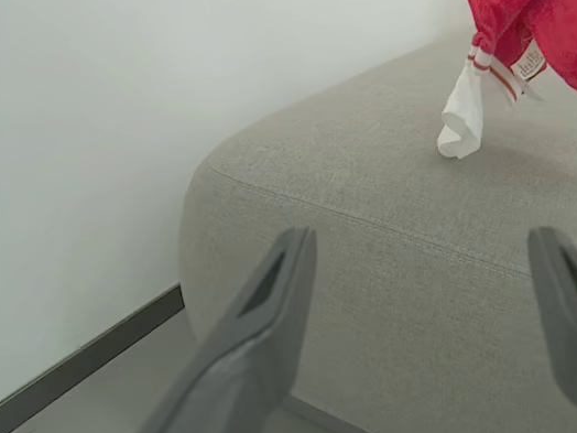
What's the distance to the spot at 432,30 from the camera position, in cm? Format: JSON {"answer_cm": 126.9}
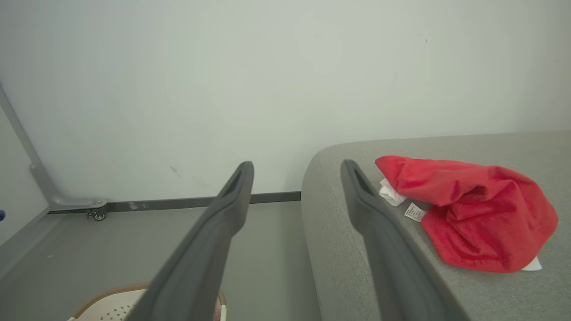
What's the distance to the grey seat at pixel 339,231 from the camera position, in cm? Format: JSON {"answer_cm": 37.9}
